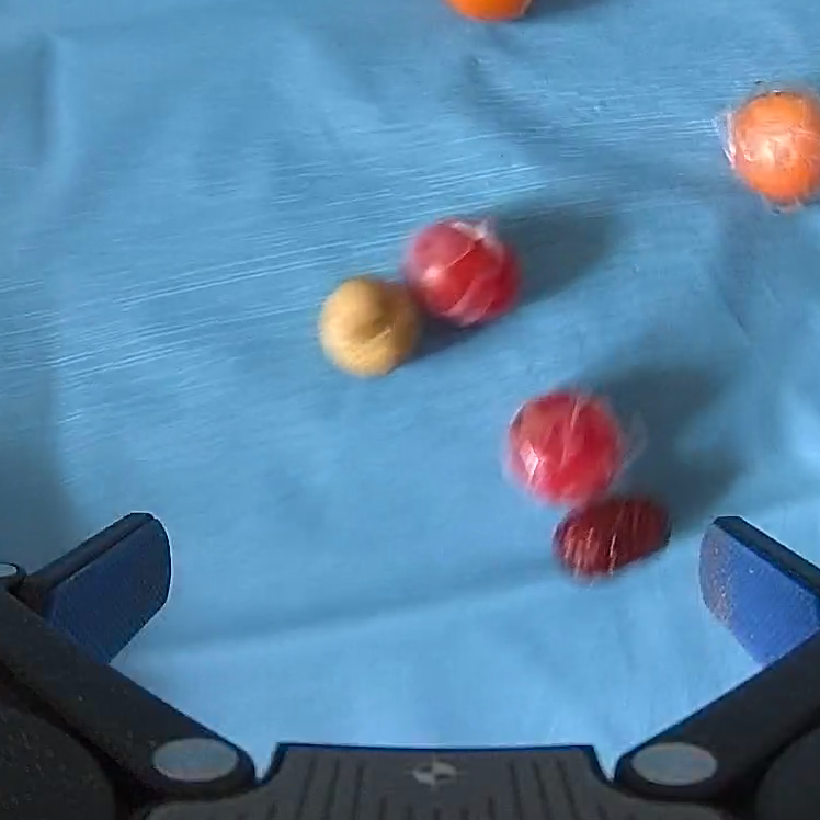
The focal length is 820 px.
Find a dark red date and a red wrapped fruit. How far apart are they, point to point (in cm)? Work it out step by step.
Dark red date: at (612, 537), depth ≈ 20.4 cm
Red wrapped fruit: at (565, 445), depth ≈ 20.4 cm
Offset in the image plane ≈ 2.8 cm
Depth offset = 20.4 − 20.4 = 0.0 cm
Straight-line distance = √(offset in the image plane² + depth offset²) = √(2.8² + 0.0²) = 2.8 cm
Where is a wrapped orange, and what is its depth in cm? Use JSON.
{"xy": [782, 147], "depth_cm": 24.5}
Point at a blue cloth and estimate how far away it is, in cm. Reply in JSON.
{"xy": [25, 162], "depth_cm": 24.6}
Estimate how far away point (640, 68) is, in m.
0.280
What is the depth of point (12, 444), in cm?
21.2
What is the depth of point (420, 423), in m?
0.225
